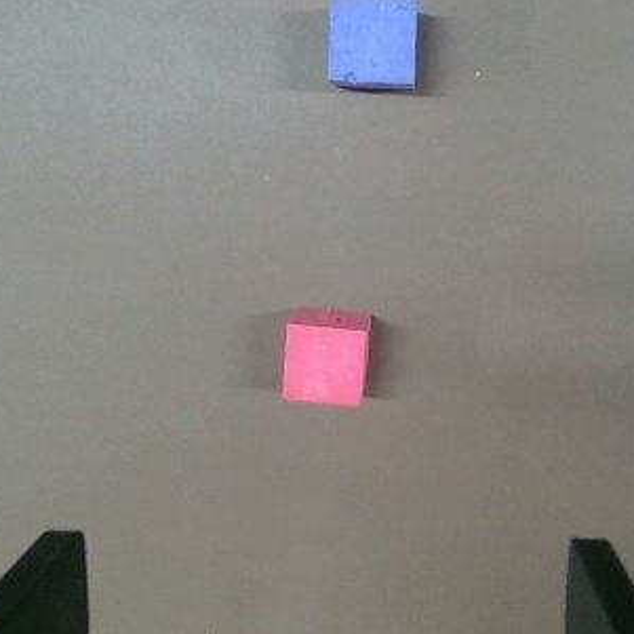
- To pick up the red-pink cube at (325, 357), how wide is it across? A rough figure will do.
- Around 63 mm, I'd say.
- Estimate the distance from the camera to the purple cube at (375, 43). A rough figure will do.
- Somewhere near 572 mm.
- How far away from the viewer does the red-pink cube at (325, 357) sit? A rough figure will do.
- That's 609 mm.
